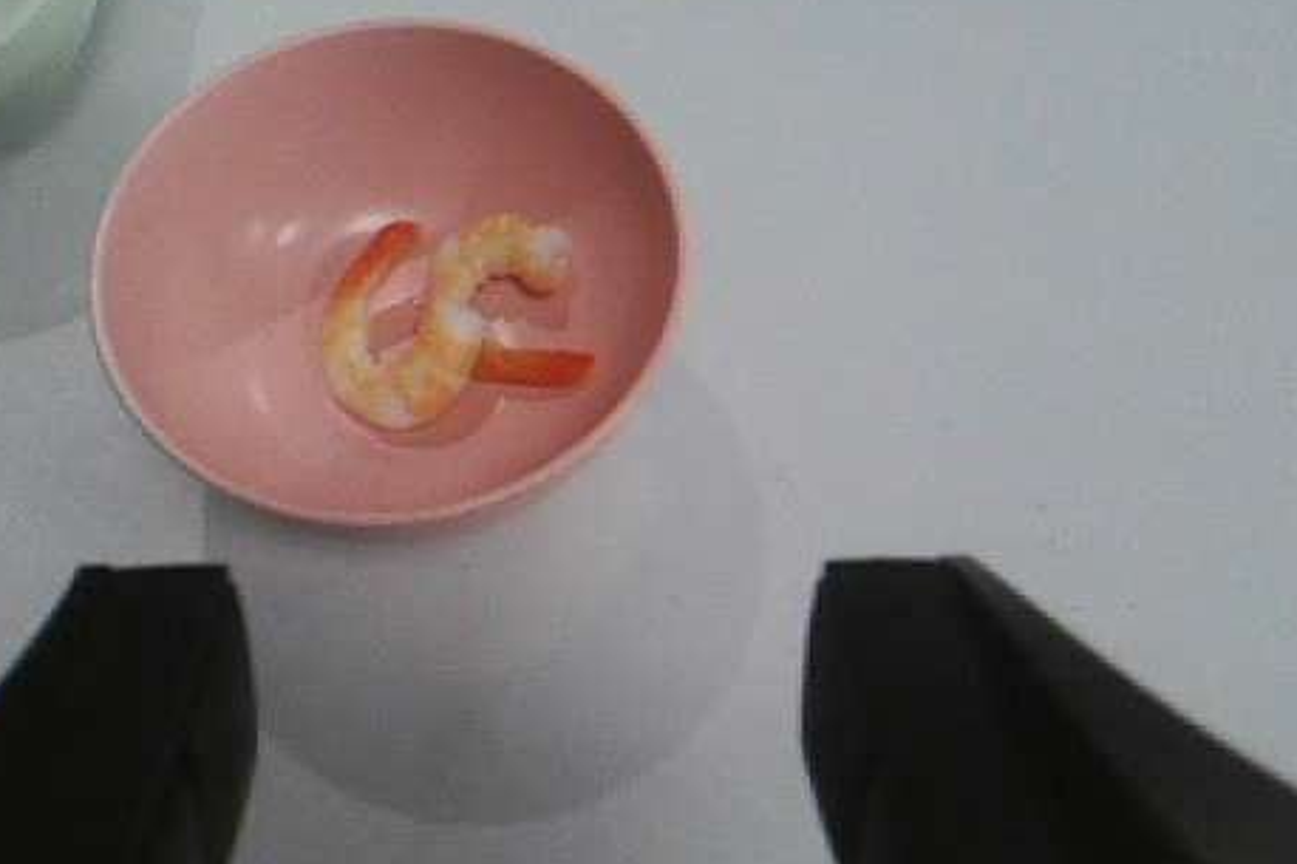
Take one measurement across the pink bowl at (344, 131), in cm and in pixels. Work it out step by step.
Physical size ≈ 13.1 cm
Edge pixels: (94, 273), (683, 273)
Size in pixels = 683 - 94 = 589 px
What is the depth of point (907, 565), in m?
0.108
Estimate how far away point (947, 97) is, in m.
0.408
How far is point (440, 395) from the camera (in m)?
0.343
